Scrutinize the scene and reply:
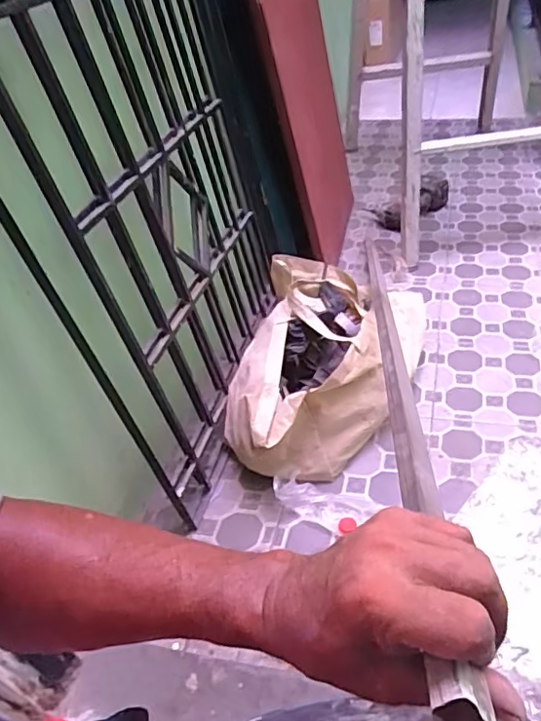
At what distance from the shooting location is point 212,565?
0.328m

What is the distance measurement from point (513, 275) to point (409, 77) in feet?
1.800

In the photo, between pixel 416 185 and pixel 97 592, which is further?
pixel 416 185

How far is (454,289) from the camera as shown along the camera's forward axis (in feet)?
4.674

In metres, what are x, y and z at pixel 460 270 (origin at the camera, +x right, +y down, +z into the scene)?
(0.528, -0.246, 1.487)

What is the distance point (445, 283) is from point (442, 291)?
0.146 ft

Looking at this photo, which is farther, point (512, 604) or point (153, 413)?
point (153, 413)

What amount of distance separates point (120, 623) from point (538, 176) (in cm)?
195.7

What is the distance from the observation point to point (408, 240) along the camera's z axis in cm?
149.0

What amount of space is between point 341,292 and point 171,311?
0.464 meters

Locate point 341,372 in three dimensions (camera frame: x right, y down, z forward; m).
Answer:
(0.131, 0.024, 0.981)

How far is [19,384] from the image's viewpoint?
0.736 m

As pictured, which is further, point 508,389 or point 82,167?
point 508,389

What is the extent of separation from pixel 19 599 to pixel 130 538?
0.070m

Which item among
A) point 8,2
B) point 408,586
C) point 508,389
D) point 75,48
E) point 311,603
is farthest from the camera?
point 508,389

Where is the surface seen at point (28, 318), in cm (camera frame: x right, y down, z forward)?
(-30.3, -5.0, 75.5)

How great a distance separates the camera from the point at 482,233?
162.4 centimetres

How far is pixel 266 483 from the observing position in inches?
39.93

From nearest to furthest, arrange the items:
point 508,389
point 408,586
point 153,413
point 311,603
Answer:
point 408,586 < point 311,603 < point 153,413 < point 508,389

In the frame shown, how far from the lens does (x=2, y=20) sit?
63.3 cm

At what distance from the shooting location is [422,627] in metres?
0.222

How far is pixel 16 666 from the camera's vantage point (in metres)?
0.647

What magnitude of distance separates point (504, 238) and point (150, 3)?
1.113 meters
